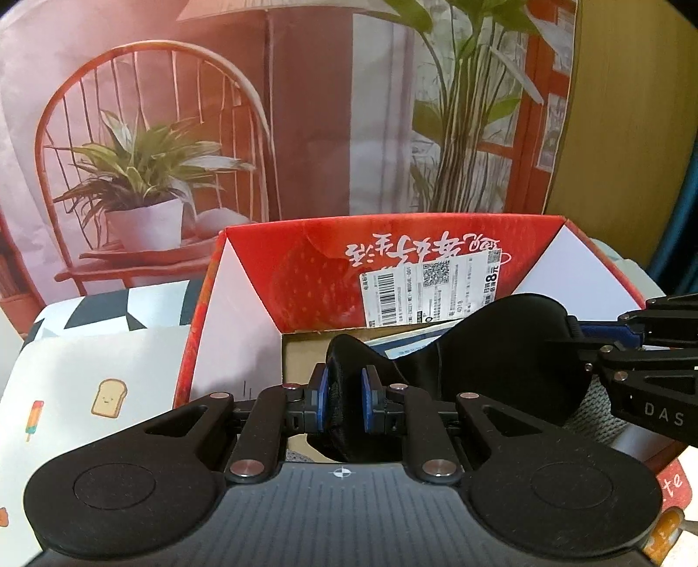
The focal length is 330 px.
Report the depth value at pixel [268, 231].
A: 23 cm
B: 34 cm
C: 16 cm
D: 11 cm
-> A
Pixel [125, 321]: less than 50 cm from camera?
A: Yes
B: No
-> A
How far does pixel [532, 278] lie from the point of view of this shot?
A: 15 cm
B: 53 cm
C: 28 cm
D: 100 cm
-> C
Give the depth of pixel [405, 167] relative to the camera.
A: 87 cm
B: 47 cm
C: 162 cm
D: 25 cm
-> B
